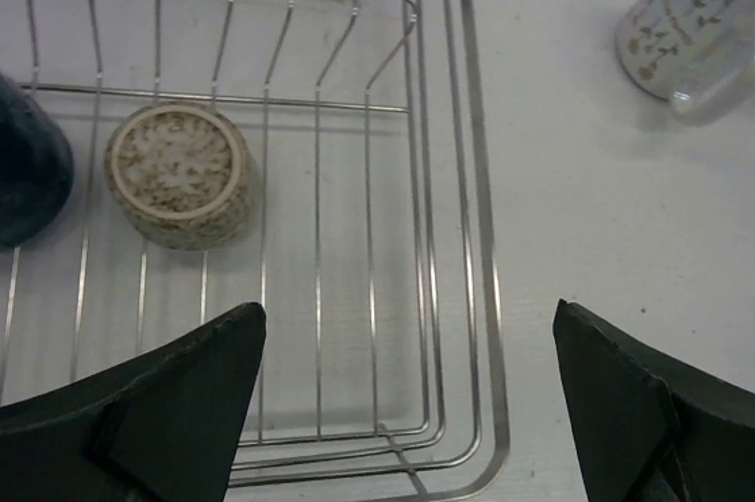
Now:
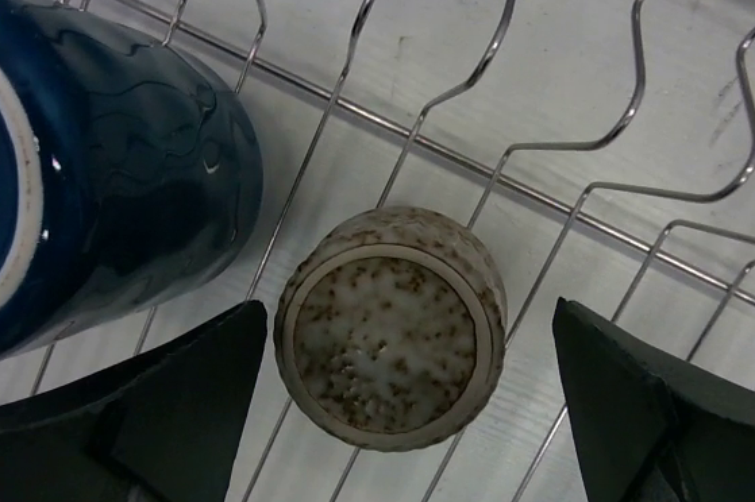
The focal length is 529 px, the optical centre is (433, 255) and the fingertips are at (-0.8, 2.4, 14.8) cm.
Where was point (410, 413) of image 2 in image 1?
[209, 193]
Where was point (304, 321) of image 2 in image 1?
[123, 166]
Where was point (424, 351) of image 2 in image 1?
[201, 159]
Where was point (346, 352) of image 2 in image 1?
[157, 178]
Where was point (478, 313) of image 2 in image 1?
[220, 124]
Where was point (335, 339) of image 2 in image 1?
[147, 172]
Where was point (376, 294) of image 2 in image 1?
[160, 139]
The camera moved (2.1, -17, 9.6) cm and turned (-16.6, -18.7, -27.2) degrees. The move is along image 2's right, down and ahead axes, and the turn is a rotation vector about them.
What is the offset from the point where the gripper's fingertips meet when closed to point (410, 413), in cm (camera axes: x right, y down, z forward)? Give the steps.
In image 1: (209, 193)
Lens distortion: small
With the camera's turn undone = (209, 193) rotated by (16.6, 18.7, 27.2) degrees = (467, -19)
Parallax in y = -19 - 413 = -432 px
Pixels from centre = -19 - 255 = -274 px
Depth = (focal length * move down - pixels from centre * move ahead) / parallax = (529 * (-17) - (-274) * 9.6) / (-432) = (-8993 - (-2630.4)) / (-432) = -6362.6 / (-432) = 14.7 cm
Right of the camera = (x - centre x) * depth / focal length = (410 - 433) * 14.7 / 529 = -0.6 cm
Down from the camera = (y - centre y) * depth / focal length = (413 - 255) * 14.7 / 529 = 4.4 cm
From the fingertips = (right, down, depth) - fingertips = (-0.6, 4.4, 14.7) - (-0.8, 2.4, 14.8) = (0.2, 2.0, -0.1) cm
Between the fingers? maybe
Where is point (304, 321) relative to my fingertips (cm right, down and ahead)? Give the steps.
In image 1: (123, 166)
Lens distortion: small
With the camera's turn undone = (123, 166) rotated by (16.6, 18.7, 27.2) degrees = (404, -79)
Parallax in y = -79 - 321 = -400 px
Pixels from centre = -79 - 255 = -334 px
Depth = (focal length * move down - pixels from centre * move ahead) / parallax = (529 * (-17) - (-334) * 9.6) / (-400) = (-8993 - (-3206.4)) / (-400) = -5786.6 / (-400) = 14.5 cm
Right of the camera = (x - centre x) * depth / focal length = (304 - 433) * 14.5 / 529 = -3.5 cm
Down from the camera = (y - centre y) * depth / focal length = (321 - 255) * 14.5 / 529 = 1.8 cm
From the fingertips = (right, down, depth) - fingertips = (-3.5, 1.8, 14.5) - (-0.8, 2.4, 14.8) = (-2.7, -0.6, -0.3) cm
Between the fingers? maybe
